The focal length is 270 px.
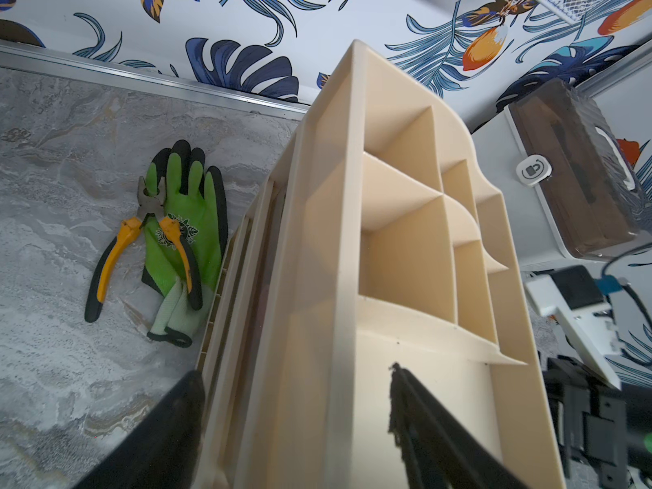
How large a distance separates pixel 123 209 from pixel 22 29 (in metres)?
0.258

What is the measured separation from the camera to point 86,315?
0.835 ft

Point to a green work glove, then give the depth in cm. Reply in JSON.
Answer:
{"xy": [189, 219], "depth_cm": 32.2}

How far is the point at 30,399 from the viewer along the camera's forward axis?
222 millimetres

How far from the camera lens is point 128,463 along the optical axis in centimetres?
5.7

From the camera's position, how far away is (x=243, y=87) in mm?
462

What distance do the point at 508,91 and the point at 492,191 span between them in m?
0.591

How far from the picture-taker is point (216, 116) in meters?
0.399

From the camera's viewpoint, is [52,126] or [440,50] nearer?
[52,126]

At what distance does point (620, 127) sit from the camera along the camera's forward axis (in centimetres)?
63.1

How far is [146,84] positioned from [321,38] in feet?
0.888

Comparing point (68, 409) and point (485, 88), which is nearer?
point (68, 409)

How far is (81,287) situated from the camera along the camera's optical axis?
260 mm

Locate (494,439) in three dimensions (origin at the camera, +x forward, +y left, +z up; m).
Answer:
(0.178, -0.098, -0.107)

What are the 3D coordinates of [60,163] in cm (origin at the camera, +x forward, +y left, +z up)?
(27.8, 30.3, 8.6)

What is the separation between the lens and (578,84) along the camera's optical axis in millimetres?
672

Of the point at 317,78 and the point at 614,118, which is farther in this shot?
the point at 614,118

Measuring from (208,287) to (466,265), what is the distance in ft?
0.863
